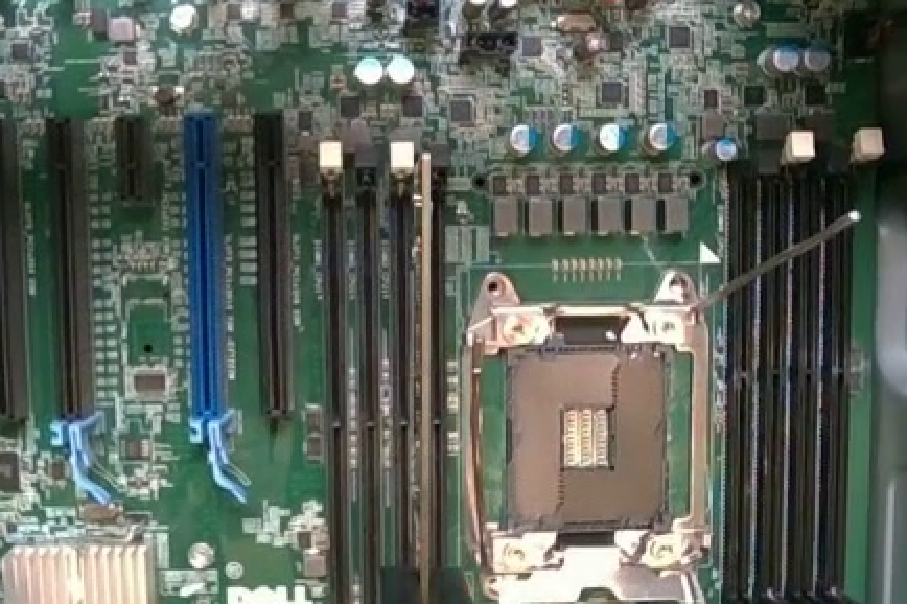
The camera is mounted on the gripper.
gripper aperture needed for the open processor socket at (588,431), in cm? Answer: About 7.7 cm across.
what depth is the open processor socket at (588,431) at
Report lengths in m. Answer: Close to 0.259 m.
